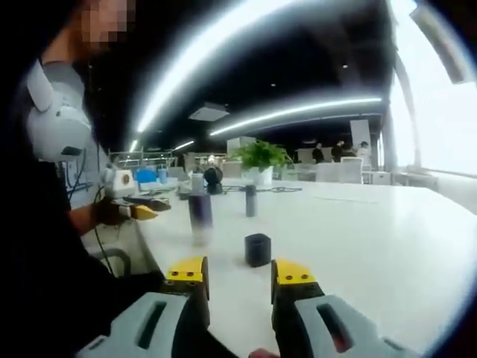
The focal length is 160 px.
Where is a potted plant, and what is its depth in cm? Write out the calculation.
Pixel: (261, 156)
Edge pixels: (249, 170), (278, 146)
Apparent size = sqrt((278 - 249)**2 + (170 - 146)**2) = 38 px
True size ~ 27.2 cm
Distance = focal length * true size / apparent size = 160 * 27.2 / 38 = 114.5 cm
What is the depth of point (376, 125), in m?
3.294
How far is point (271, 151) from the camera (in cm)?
105.1
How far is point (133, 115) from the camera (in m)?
3.253
